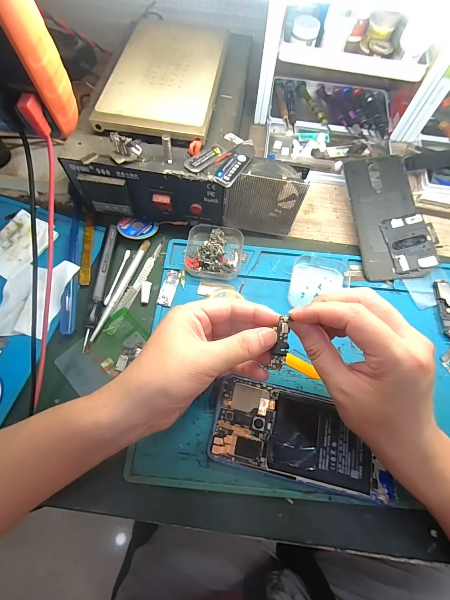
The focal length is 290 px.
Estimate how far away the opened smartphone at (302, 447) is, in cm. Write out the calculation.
Opposite edges: (210, 438), (395, 485)
Real span across the line of sight ≈ 17.2 cm
Span in the image = √((395 − 210)² + (485 − 438)²) = 191 px
Distance = focal length × real span ÷ span in the image = 290 × 17.2 ÷ 191 = 26.1 cm
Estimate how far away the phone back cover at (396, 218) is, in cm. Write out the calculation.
Opposite edges: (379, 157), (403, 278)
Real span across the line of sight ≈ 15.0 cm
Span in the image = √((403 − 379)² + (278 − 157)²) = 123 px
Distance = focal length × real span ÷ span in the image = 290 × 15.0 ÷ 123 = 35.4 cm
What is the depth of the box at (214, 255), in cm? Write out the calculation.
Opposite edges: (185, 253), (242, 253)
Real span across the line of sight ≈ 6.5 cm
Span in the image = 242 − 185 = 57 px
Distance = focal length × real span ÷ span in the image = 290 × 6.5 ÷ 57 = 33.1 cm
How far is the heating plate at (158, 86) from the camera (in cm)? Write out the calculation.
Opposite edges: (109, 76), (217, 94)
Real span across the line of sight ≈ 11.9 cm
Span in the image = √((217 − 109)² + (94 − 76)²) = 109 px
Distance = focal length × real span ÷ span in the image = 290 × 11.9 ÷ 109 = 31.7 cm
